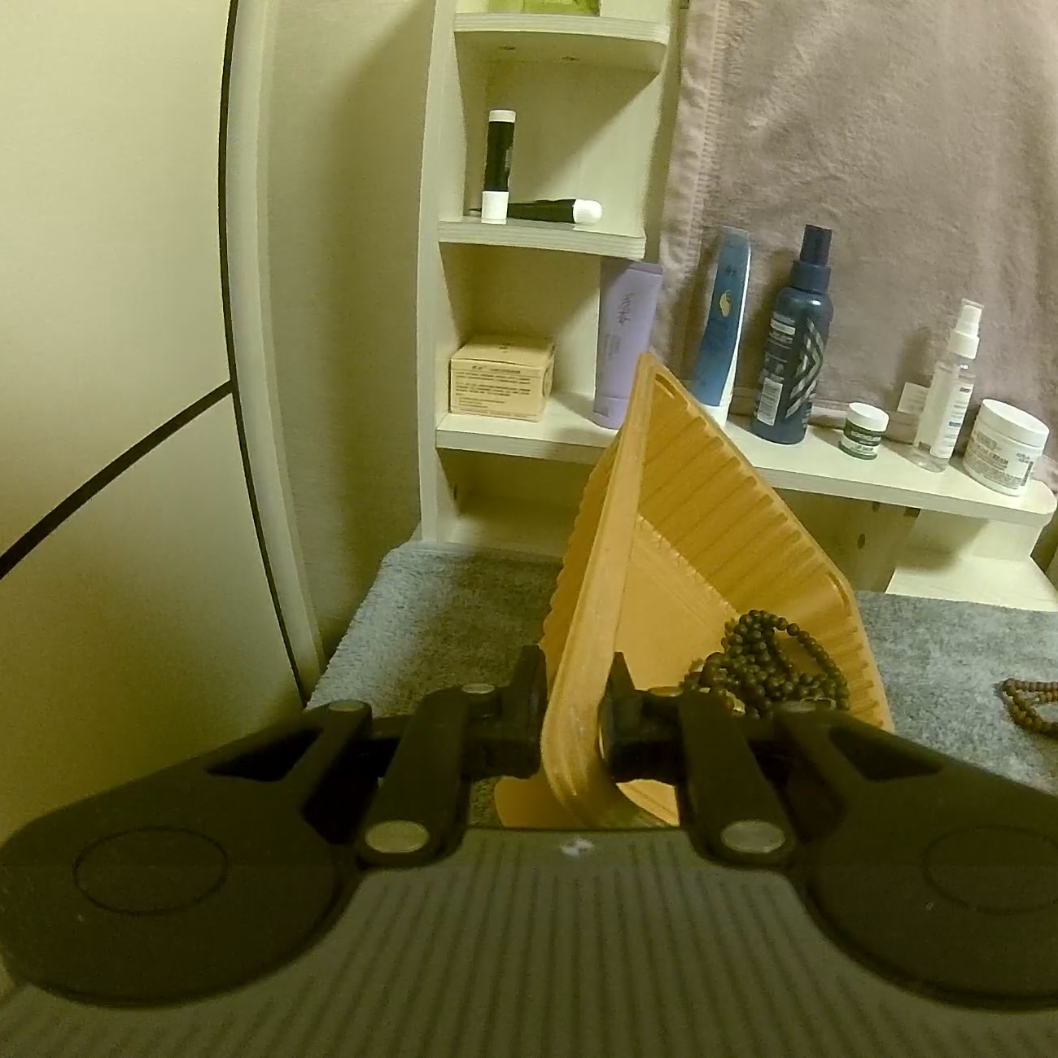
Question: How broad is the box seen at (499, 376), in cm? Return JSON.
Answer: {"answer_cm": 6.7}

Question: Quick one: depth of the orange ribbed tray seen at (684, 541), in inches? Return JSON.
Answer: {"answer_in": 13.3}

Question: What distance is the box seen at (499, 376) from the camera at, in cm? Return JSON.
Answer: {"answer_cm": 38.6}

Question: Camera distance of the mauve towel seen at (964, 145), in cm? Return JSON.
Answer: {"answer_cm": 31.3}

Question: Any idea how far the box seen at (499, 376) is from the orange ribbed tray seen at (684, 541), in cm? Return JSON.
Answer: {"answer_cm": 16.0}

